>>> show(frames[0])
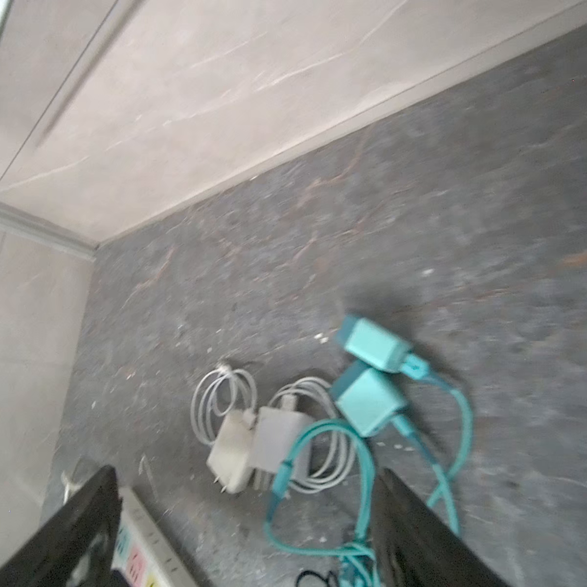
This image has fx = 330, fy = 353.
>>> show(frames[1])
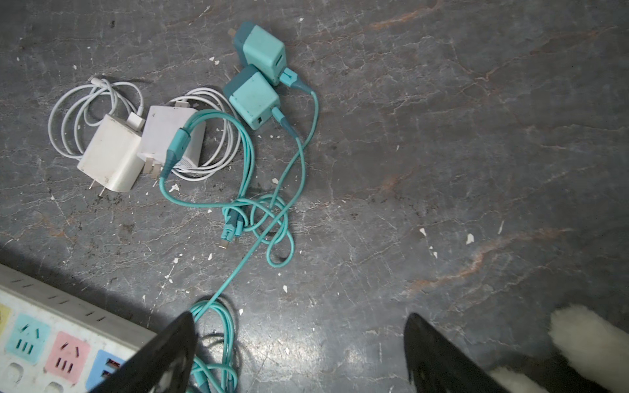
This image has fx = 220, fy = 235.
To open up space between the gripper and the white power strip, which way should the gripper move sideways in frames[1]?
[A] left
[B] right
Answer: B
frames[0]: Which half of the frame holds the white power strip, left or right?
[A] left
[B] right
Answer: A
